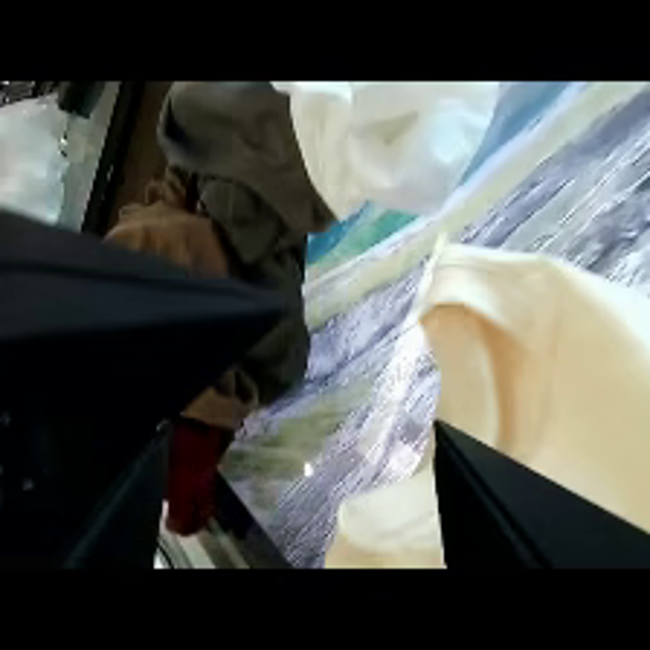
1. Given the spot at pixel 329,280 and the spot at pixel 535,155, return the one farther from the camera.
The spot at pixel 329,280 is the more distant one.
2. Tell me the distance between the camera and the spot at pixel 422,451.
Roughly 44.5 centimeters.
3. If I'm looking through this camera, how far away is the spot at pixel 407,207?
42.7 centimeters from the camera.
